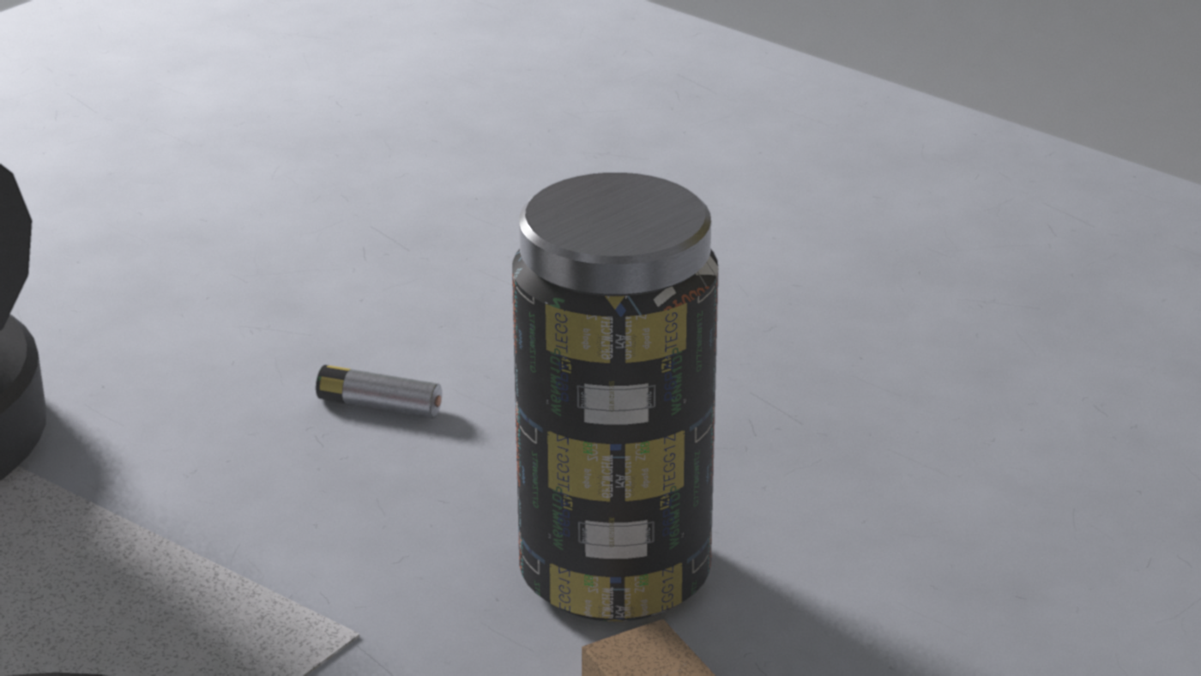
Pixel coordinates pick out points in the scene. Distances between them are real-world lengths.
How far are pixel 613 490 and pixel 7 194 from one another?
257 mm

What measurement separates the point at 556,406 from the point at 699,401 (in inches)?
1.95

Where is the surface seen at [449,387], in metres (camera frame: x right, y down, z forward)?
(-0.062, 0.020, 1.000)

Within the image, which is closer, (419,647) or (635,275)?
(635,275)

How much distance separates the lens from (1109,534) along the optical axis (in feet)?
2.981

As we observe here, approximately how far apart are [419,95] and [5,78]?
0.218 metres

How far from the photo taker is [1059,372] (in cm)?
100.9

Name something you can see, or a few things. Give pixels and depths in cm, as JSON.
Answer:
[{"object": "jar", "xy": [615, 394], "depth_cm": 80.8}]

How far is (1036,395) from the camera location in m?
0.993

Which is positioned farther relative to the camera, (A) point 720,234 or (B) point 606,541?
(A) point 720,234

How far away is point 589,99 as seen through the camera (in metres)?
1.240

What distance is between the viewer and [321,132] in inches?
47.56

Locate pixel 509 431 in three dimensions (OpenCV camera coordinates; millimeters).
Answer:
(-37, 37, 972)

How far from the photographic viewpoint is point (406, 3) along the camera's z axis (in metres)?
1.350

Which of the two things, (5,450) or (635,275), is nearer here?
(635,275)

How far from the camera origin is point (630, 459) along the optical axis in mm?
822

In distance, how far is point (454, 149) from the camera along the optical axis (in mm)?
1191

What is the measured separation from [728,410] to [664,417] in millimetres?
169
